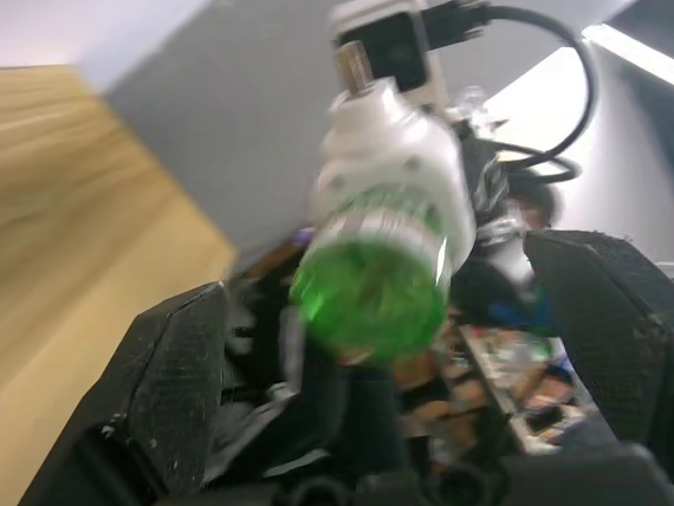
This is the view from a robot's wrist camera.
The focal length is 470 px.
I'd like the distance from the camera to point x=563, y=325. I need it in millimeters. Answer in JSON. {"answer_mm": 89}
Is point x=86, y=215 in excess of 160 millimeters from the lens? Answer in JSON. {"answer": true}
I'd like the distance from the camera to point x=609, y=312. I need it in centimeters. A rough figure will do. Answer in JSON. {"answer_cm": 7}
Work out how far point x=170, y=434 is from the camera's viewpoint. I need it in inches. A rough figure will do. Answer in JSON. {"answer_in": 3}
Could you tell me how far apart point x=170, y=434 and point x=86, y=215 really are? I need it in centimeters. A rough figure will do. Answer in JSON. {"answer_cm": 37}
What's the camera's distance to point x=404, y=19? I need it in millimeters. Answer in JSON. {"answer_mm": 198}
